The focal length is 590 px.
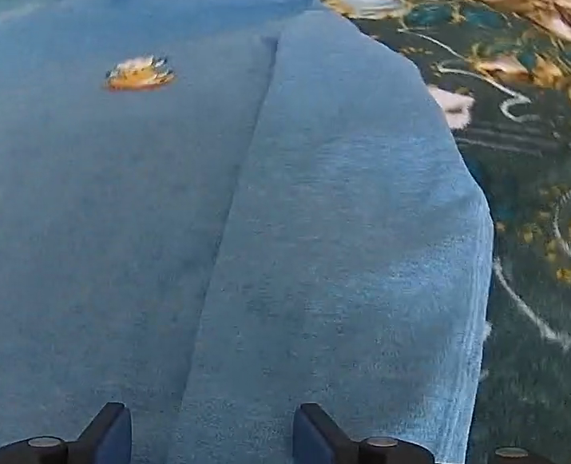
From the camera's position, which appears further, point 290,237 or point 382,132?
point 382,132

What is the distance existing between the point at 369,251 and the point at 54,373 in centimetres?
11.3

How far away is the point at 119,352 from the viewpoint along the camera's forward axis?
0.195 meters

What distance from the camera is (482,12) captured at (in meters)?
0.418

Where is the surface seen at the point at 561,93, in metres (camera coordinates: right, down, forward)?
(0.161, -0.081, 0.315)

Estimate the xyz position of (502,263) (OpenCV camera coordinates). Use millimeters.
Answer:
(82, 11, 213)

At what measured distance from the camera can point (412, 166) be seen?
0.738 ft

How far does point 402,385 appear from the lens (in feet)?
0.492

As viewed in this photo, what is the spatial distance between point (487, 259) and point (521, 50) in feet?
0.771

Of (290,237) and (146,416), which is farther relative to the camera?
(290,237)

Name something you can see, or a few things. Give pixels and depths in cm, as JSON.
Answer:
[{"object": "sweater", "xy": [17, 216], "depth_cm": 25.8}]

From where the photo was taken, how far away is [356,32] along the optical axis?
1.076 ft

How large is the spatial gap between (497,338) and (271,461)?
0.090 meters

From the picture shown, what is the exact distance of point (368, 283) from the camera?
174 mm

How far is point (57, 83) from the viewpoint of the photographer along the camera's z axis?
363 millimetres

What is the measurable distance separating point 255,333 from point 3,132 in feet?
0.792

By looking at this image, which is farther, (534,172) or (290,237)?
(534,172)

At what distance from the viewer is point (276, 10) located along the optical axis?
385 millimetres
